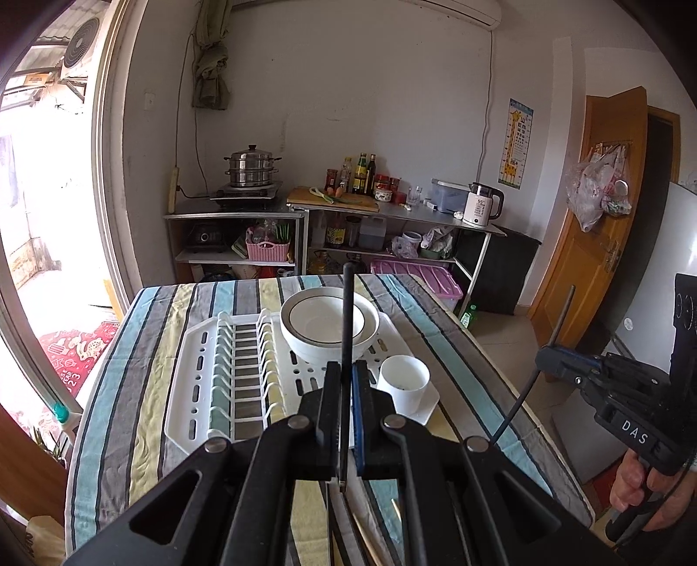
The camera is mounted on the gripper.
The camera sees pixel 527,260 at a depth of 169.3 centimeters.
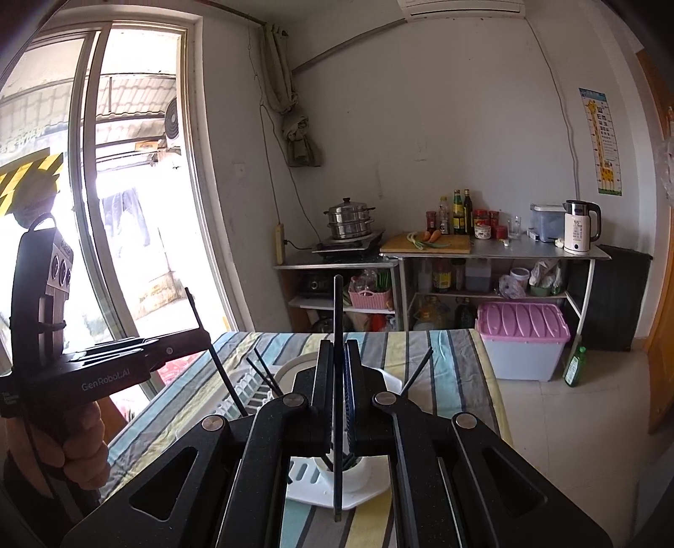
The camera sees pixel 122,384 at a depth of 9.3 centimeters.
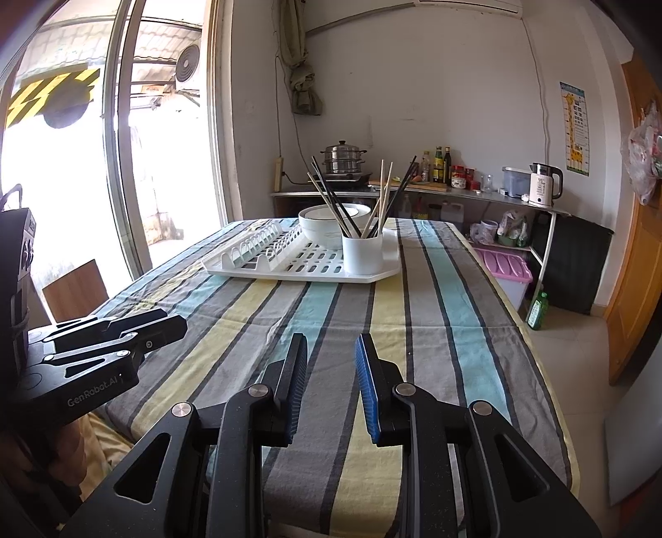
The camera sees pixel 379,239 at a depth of 39.4 centimeters.
